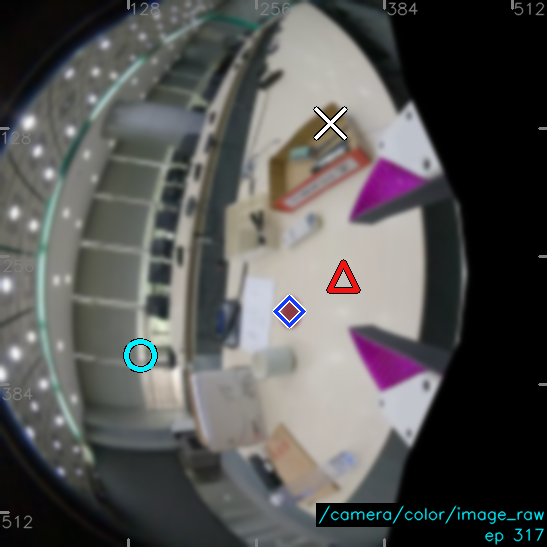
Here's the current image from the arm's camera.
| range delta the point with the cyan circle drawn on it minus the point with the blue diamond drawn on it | 3.54 meters |
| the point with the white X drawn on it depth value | 0.54 meters |
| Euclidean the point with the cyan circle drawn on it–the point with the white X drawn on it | 5.56 meters |
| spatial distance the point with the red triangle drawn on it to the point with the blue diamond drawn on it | 0.21 meters |
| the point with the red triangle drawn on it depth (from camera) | 0.48 meters |
